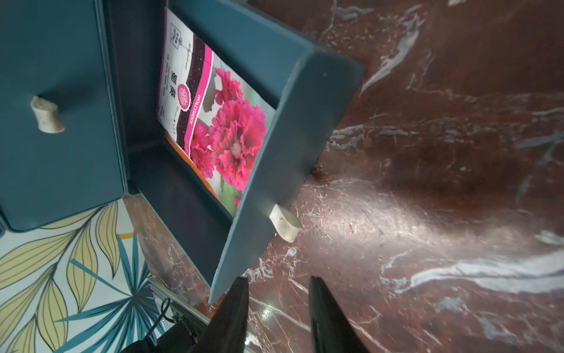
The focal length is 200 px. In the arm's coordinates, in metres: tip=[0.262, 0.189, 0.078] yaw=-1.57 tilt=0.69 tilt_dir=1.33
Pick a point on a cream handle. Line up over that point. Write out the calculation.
Cream handle: at (45, 109)
Where the gripper would land: (337, 223)
Gap right in the picture ≈ -0.129 m
Gap up in the picture ≈ 0.074 m
Picture right, in the arm's axes = (cos(yaw), sin(yaw)) = (cos(-1.57), sin(-1.57)) = (0.001, -1.000)
Picture up, in the arm's axes = (-sin(yaw), cos(yaw)) = (1.000, 0.001)
Move = gap right × picture right + gap up × picture up = -0.129 × (0.001, -1.000) + 0.074 × (1.000, 0.001) = (0.074, 0.129) m
Target = tip + move = (0.262, 0.189) + (0.074, 0.129) = (0.336, 0.318) m
Length of the move = √(0.074² + 0.129²) = 0.149 m
Lined up before the move (within 0.02 m)? 0.149 ≥ 0.02, so no
